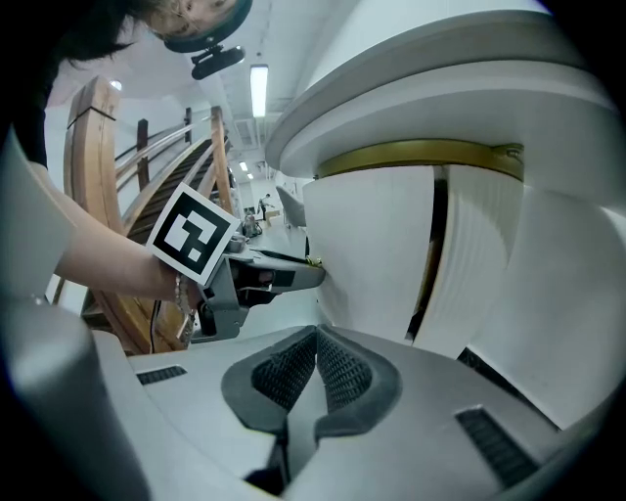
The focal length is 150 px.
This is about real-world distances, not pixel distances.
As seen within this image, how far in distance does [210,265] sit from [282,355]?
0.10 metres

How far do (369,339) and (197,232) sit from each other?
0.16 meters

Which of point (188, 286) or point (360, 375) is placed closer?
point (360, 375)

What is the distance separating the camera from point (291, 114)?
10.3 centimetres

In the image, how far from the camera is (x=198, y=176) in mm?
1645

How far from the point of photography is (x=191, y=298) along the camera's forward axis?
0.14 m

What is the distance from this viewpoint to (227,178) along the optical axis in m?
2.22

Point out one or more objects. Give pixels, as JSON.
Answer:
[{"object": "thin chain bracelet", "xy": [181, 308]}]

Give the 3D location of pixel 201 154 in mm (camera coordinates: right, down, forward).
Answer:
(-1458, -1226, 1436)

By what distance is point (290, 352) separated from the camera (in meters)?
0.08

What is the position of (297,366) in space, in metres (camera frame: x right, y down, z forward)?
(-0.011, 0.074, 0.080)

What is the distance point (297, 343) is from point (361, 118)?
0.528 feet

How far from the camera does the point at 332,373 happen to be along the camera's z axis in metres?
0.08

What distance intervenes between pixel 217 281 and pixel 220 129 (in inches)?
118.63

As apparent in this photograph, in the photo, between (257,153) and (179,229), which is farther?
(257,153)

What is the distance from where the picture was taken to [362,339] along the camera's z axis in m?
0.08

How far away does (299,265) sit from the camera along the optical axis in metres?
0.18

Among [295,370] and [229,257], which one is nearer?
[295,370]
